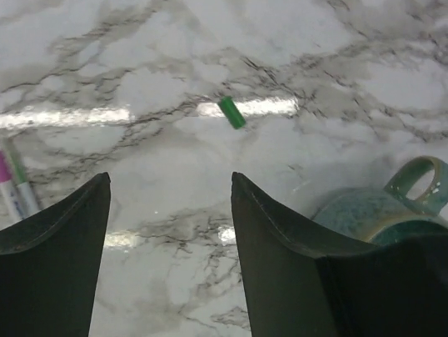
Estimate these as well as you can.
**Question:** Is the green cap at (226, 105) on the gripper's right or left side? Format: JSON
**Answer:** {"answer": "right"}

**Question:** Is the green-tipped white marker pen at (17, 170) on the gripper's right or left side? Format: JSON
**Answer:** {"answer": "left"}

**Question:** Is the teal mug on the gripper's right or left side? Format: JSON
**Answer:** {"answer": "right"}

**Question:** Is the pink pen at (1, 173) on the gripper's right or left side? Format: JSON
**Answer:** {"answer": "left"}

